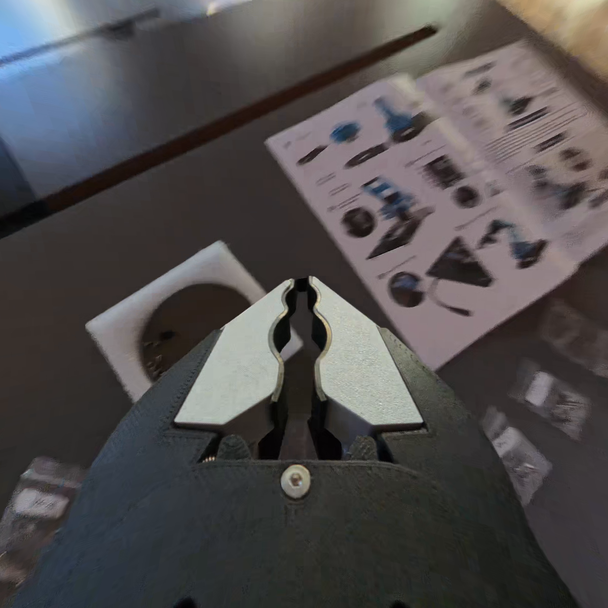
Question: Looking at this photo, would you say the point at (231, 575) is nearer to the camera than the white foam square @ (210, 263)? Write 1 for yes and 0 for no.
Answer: 1

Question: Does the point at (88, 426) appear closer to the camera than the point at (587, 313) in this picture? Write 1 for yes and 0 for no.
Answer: 1

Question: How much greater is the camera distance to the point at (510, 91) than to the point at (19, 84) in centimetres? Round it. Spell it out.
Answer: Seven centimetres.

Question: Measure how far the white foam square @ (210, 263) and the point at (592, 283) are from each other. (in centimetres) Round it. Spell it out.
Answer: Thirty-seven centimetres.

